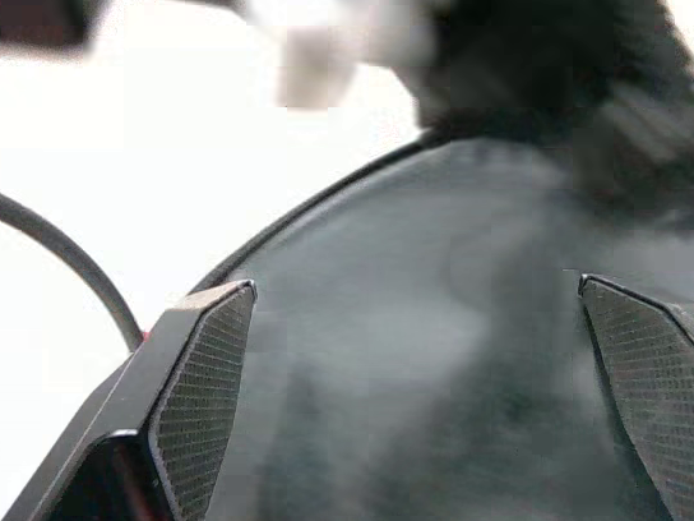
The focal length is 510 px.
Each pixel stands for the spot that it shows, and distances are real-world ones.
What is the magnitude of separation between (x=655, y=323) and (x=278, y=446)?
72 mm

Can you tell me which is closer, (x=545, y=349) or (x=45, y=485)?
(x=45, y=485)

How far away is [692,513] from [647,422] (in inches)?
0.56

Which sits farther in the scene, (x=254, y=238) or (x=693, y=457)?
(x=254, y=238)

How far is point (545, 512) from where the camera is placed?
0.088 m

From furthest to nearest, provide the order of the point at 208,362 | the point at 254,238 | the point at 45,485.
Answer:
the point at 254,238
the point at 208,362
the point at 45,485

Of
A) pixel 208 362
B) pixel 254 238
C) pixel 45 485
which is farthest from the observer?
pixel 254 238

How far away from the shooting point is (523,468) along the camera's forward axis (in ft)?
0.308

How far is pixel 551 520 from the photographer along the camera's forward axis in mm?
87

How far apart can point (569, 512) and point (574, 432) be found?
0.048 feet

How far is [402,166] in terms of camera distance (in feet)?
0.486

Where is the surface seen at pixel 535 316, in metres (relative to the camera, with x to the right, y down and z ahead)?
(0.042, 0.012, 0.111)

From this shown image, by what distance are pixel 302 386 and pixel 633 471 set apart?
6.5 centimetres

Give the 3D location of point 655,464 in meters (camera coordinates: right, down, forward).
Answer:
(0.049, 0.032, 0.078)

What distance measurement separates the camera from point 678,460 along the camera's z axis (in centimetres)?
7.2

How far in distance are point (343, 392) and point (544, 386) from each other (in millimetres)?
41

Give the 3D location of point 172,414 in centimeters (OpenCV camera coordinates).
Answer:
(-2.3, 2.0, 6.7)

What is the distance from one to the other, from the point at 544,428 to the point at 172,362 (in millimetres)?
71

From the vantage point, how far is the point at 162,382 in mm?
68

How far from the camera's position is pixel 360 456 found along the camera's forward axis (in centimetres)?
9.9

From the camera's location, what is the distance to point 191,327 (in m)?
0.078

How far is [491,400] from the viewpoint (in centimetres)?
10.3
